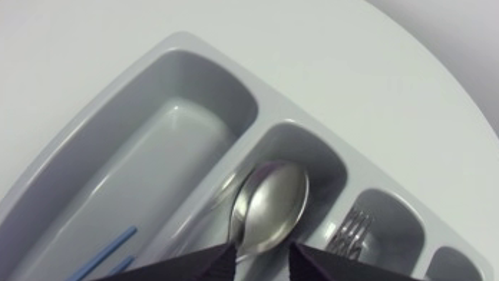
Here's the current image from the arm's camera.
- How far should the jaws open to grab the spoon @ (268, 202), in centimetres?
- 4.2 cm
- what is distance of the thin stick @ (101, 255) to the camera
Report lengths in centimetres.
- The depth is 18.9 cm.
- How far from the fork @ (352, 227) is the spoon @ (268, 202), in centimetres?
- Somewhere around 6.0 cm.
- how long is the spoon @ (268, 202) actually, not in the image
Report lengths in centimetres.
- My estimate is 6.9 cm.
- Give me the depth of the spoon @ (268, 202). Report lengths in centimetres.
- About 20.0 cm from the camera.
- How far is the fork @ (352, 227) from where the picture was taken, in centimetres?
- I'd say 21.0 cm.
